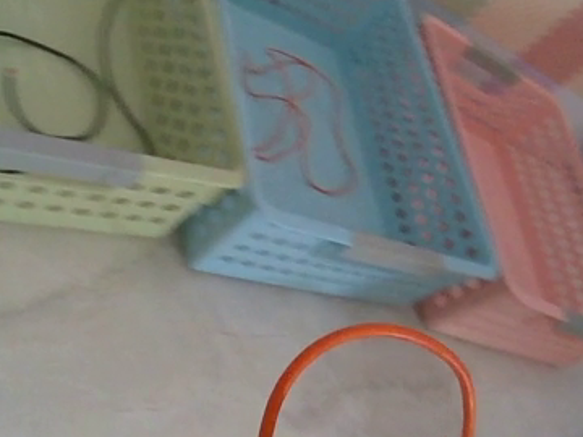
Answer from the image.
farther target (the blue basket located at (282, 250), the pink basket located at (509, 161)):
The pink basket.
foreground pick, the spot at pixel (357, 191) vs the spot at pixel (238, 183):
The spot at pixel (238, 183).
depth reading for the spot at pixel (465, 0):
25.2 inches.
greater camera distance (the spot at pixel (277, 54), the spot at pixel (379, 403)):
The spot at pixel (277, 54).
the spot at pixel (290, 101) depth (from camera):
20.9 inches.
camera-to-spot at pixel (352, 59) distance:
23.5 inches.
